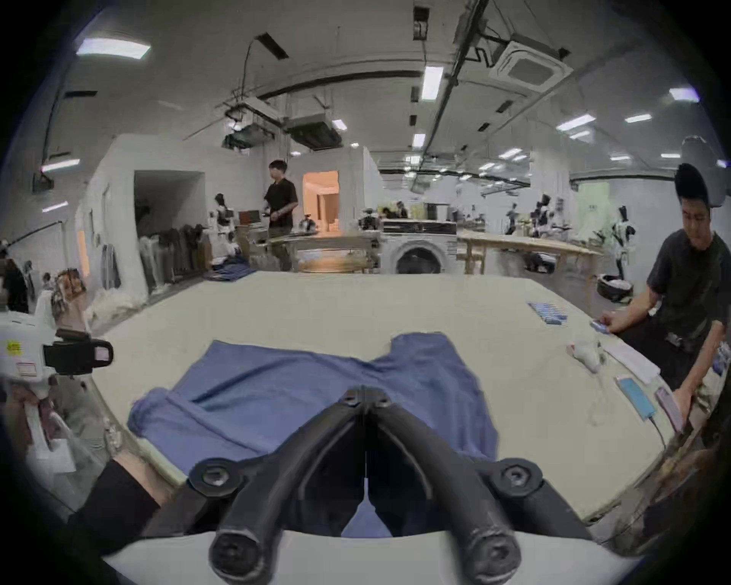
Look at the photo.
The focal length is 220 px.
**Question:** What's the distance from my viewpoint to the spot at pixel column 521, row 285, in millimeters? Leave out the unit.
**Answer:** 942

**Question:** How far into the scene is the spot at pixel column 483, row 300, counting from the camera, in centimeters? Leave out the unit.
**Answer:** 77.9

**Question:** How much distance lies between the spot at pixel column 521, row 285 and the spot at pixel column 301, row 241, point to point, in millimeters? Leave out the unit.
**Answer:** 1620

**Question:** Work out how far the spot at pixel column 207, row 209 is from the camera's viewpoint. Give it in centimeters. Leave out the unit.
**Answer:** 389.2

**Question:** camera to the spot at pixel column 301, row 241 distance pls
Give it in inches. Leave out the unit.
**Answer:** 68.7

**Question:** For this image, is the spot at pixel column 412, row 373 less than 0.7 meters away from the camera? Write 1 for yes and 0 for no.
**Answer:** 1

